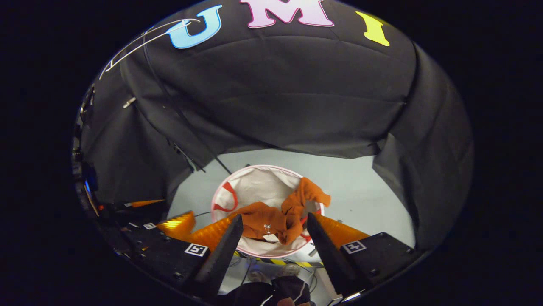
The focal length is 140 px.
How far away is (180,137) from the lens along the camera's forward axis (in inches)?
34.21

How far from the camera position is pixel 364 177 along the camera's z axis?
0.896m

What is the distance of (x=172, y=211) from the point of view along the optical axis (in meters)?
0.916

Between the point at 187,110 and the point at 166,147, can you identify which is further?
the point at 166,147

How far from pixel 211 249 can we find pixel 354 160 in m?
1.193

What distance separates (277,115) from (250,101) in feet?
0.546

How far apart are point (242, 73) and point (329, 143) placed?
754 mm

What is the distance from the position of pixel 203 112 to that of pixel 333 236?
0.861 meters

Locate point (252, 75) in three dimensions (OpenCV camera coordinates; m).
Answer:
(-0.088, -0.392, 0.479)

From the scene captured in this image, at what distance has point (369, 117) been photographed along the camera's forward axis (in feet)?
2.231

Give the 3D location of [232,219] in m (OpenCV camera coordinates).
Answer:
(-0.048, 0.085, 0.141)

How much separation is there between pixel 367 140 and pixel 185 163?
1.626 metres

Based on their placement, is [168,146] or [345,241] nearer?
[345,241]

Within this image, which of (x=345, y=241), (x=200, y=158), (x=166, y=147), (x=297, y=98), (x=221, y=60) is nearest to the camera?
(x=345, y=241)

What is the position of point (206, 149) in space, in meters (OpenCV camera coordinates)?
(-0.542, -0.062, 1.013)

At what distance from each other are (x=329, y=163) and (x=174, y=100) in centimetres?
122.0

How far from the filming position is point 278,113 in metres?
0.675

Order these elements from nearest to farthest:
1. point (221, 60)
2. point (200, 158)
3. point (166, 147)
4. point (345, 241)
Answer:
point (345, 241)
point (221, 60)
point (166, 147)
point (200, 158)

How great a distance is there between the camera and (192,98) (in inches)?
23.24

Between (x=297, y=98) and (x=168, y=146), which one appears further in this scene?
(x=168, y=146)

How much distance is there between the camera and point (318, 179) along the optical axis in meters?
0.960

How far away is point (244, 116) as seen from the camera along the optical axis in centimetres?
69.8

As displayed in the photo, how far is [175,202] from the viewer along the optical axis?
983 millimetres
